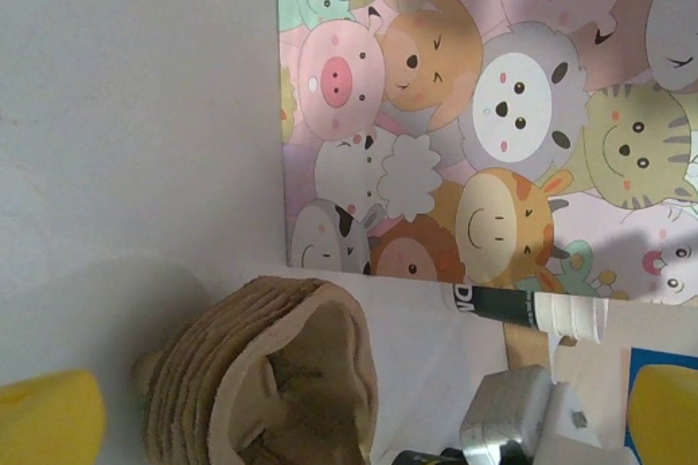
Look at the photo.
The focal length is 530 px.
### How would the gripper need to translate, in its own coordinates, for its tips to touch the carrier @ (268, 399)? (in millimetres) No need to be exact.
The carrier @ (268, 399) is 45 millimeters to the left, 130 millimeters down and 121 millimeters forward.

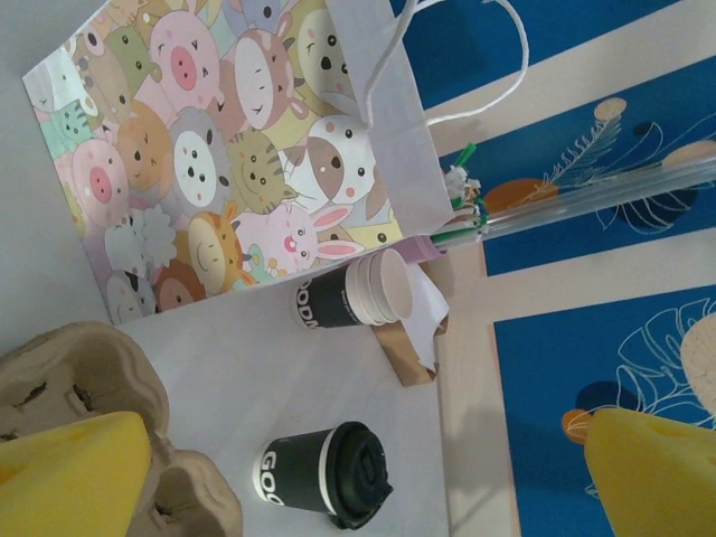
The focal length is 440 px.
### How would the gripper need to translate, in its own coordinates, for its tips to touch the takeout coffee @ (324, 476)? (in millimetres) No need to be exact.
The takeout coffee @ (324, 476) is 33 millimeters to the left, 265 millimeters down and 203 millimeters forward.

